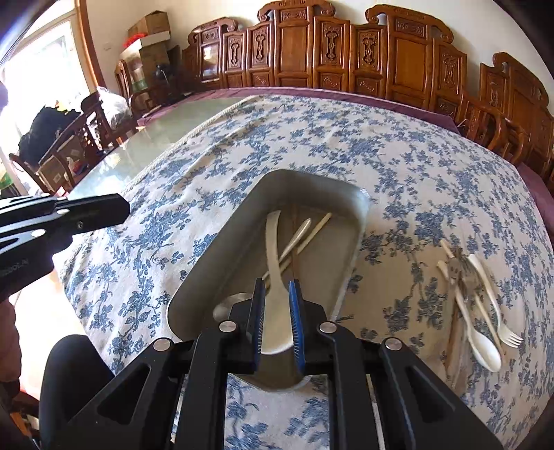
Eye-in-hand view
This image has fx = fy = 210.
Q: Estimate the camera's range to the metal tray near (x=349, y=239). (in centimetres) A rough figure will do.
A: 24 cm
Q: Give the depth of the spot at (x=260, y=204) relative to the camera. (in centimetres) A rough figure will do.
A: 25 cm
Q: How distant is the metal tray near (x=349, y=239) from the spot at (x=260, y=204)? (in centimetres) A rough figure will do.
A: 11 cm
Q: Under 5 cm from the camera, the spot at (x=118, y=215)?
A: no
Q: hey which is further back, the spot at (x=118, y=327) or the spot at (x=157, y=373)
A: the spot at (x=118, y=327)
